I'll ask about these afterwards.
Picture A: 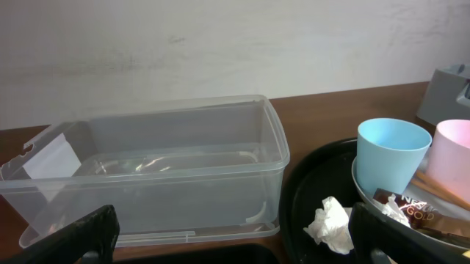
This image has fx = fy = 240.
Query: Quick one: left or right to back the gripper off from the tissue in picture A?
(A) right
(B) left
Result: B
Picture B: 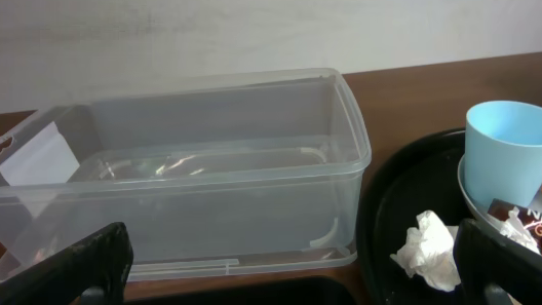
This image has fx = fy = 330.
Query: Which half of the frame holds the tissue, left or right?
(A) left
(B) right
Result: B
